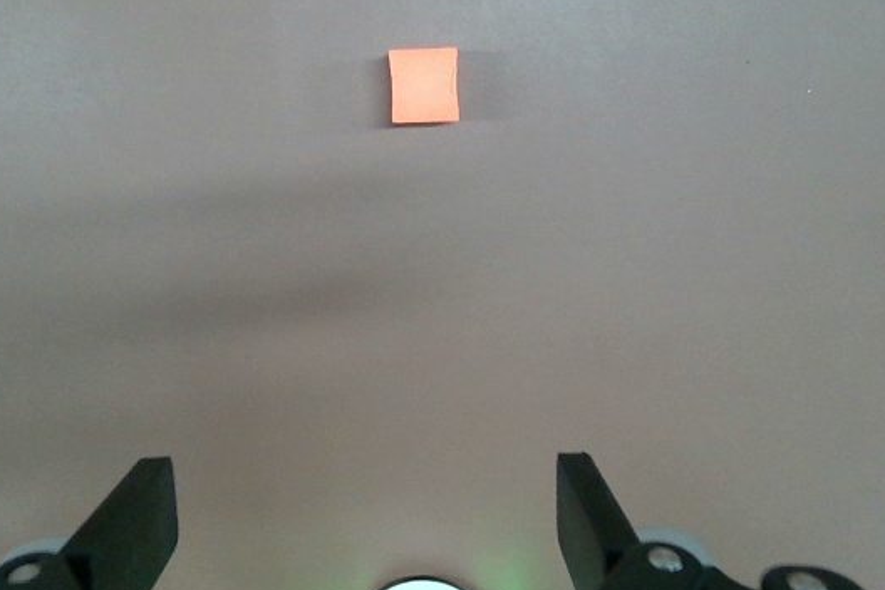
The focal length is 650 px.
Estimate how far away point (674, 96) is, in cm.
61.2
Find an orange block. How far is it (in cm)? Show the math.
Pixel: (424, 84)
Endpoints: (423, 47), (423, 123)
Size in the image = 123 - 47 = 76 px
Actual size: about 6.7 cm
Depth = focal length * actual size / size in the image = 650 * 6.7 / 76 = 57.3 cm
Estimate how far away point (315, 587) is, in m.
0.754
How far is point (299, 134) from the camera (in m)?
0.632
